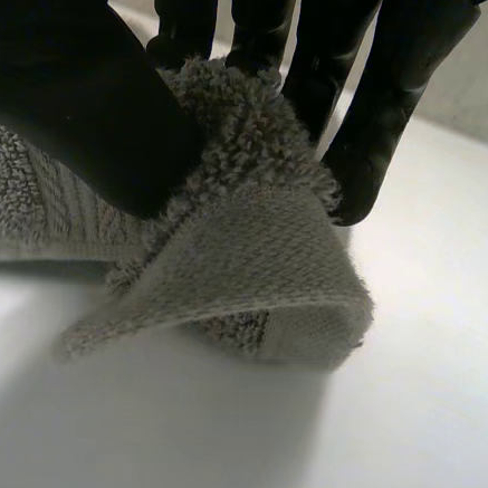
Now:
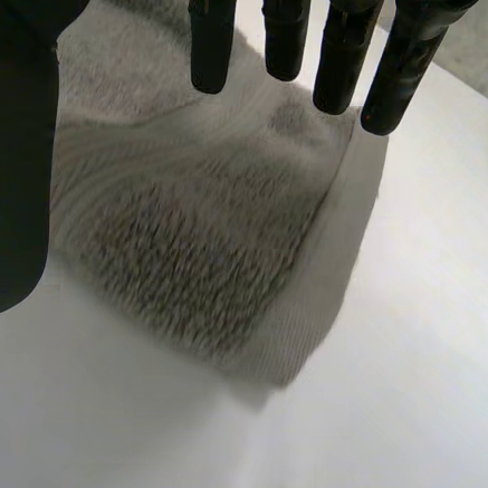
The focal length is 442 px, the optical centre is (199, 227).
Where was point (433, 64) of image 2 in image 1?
out of view
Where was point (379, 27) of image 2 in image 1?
[434, 125]
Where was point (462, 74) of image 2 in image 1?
out of view
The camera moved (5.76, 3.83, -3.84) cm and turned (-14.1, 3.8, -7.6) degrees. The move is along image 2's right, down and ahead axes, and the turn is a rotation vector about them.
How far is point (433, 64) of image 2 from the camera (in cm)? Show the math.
Match in image 1: out of view, so can't triangulate
Estimated depth ≈ 61.2 cm
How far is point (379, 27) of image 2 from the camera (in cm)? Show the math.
Match in image 1: (434, 125)
Lens distortion: small
With the camera's turn undone = (434, 125) rotated by (14.1, -3.8, 7.6) degrees = (434, 40)
Shift in x = 434 − 379 = 55 px
Pixels from centre = 434 − 199 = 235 px
Depth = (focal length × move right − pixels from centre × move ahead) / shift = (442 × 5.76 − 235 × (-3.84)) / 55 = (2545.92 − (-902.4)) / 55 = 3448.32 / 55 = 62.7 cm
